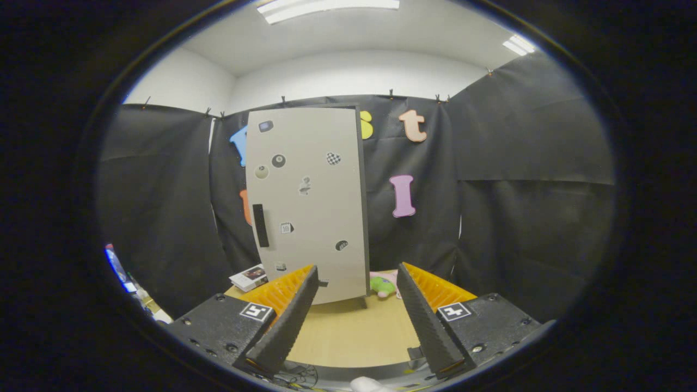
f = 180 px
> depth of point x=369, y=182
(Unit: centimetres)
99.8cm
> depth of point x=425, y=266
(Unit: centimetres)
106.9cm
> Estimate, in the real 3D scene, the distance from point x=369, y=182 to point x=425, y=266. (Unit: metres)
0.772m
